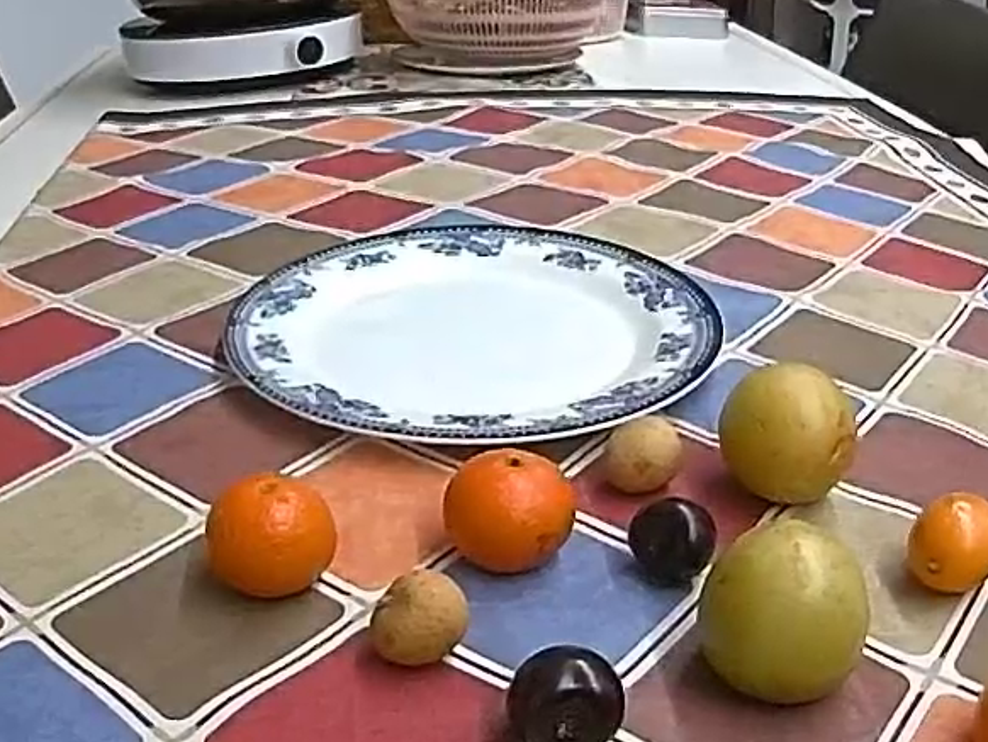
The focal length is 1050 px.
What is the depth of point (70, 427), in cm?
41.8
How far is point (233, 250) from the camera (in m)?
0.58
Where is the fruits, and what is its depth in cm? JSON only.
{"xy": [786, 612], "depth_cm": 25.2}
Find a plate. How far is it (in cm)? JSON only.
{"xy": [472, 357], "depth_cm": 44.3}
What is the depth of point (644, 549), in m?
0.31
